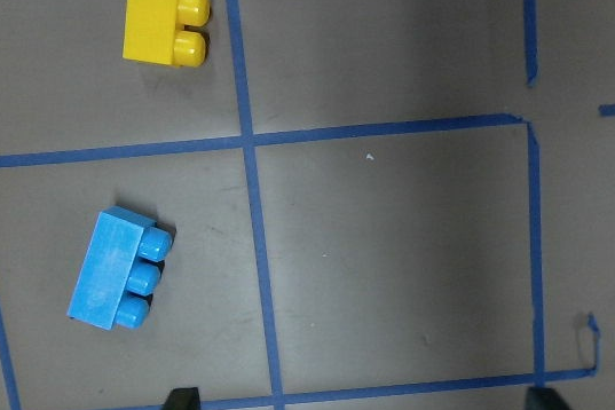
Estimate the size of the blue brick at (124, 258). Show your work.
Actual span ~ 9.7 cm
Opposite edges: (101, 327), (140, 215)
Apparent span = sqrt((140 - 101)**2 + (327 - 215)**2) = 119 px
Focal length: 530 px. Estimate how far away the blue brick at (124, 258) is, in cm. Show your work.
Distance from the camera = focal length * actual span / apparent span = 530 * 9.7 / 119 = 43.2 cm
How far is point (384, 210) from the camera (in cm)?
45.7
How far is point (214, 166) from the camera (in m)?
0.450
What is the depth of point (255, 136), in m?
0.446
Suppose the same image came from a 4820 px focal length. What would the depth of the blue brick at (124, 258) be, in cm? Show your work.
Distance from the camera = focal length * actual span / apparent span = 4820 * 9.7 / 119 = 392.9 cm
